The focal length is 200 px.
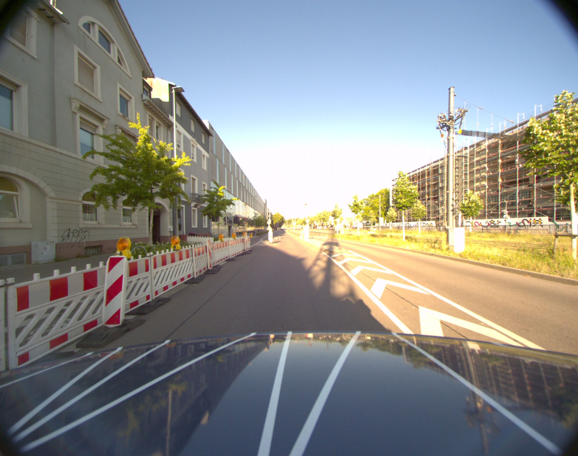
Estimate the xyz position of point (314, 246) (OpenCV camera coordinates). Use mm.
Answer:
(1957, 1346, 16636)

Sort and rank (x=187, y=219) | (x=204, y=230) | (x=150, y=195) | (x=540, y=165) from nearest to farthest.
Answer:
(x=540, y=165), (x=150, y=195), (x=187, y=219), (x=204, y=230)

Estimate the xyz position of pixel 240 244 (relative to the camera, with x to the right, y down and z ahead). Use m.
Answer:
(-3.02, 0.86, 12.35)

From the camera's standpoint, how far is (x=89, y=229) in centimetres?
1084

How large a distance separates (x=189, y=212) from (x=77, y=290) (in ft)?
70.7

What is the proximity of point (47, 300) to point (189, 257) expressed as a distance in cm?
362

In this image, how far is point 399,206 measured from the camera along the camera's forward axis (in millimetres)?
17514

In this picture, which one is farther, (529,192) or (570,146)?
(529,192)

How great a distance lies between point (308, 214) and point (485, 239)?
191ft

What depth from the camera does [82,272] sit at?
787 centimetres

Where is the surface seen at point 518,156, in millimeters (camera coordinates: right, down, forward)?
(9011, -2899, 8005)

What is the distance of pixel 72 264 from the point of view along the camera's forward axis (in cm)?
931

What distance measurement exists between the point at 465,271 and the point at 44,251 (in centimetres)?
1663

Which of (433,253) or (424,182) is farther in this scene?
(424,182)

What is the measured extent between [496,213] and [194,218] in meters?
58.7

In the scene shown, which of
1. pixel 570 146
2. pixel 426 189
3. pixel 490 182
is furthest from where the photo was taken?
pixel 426 189

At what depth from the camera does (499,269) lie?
22.0 ft

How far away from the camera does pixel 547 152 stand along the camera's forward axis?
684 centimetres

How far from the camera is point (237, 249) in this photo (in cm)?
1183

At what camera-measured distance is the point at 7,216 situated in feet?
26.9

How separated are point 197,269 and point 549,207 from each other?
55566mm

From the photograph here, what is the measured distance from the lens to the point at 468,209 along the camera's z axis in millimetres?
26930

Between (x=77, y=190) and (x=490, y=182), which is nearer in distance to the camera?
(x=77, y=190)
